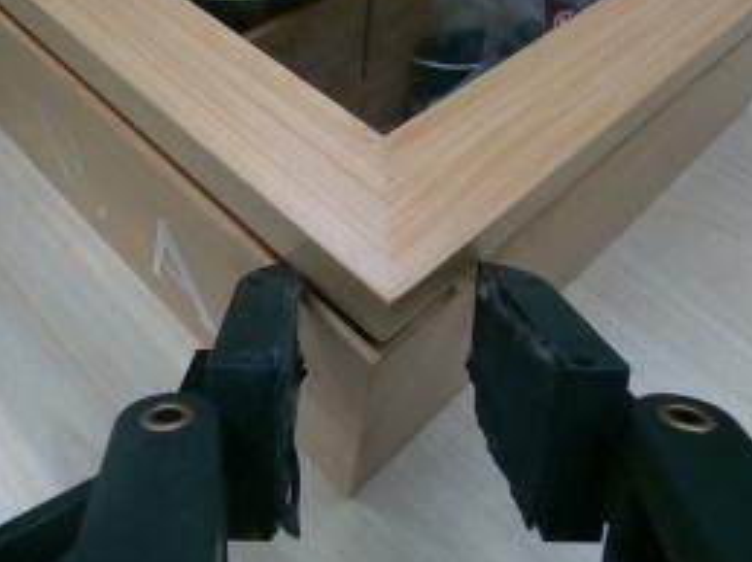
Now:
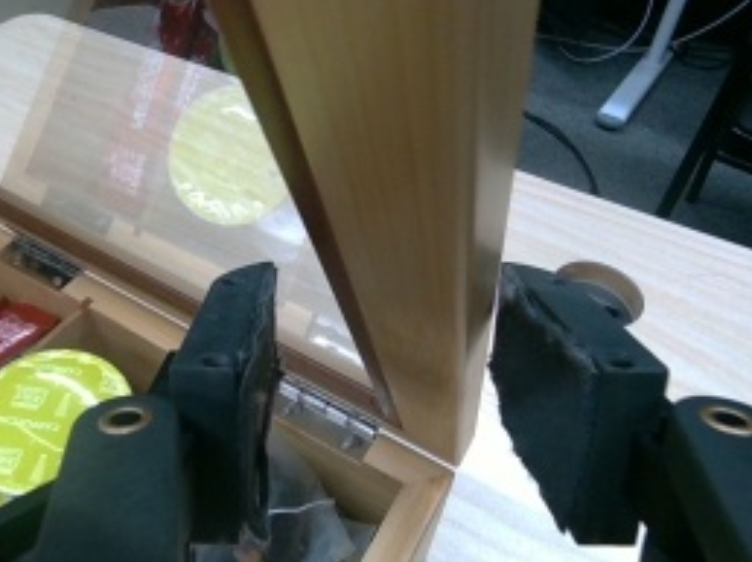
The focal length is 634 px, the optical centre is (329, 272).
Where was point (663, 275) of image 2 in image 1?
out of view
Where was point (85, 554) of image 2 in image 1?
on the gripper
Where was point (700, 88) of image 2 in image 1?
out of view
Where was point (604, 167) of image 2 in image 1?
out of view
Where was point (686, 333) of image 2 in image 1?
out of view
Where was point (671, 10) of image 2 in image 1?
out of view
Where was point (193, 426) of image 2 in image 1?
on the gripper
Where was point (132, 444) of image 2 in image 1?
on the gripper
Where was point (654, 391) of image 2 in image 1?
on the gripper
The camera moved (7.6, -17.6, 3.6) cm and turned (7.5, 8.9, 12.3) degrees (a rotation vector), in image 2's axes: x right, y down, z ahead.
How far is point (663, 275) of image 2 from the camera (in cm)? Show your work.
Same point in image 1: out of view, so can't triangulate
Estimated depth ~ 36.2 cm
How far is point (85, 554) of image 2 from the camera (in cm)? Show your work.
Same point in image 1: it moves with the camera, so can't triangulate
Estimated depth ~ 4.9 cm
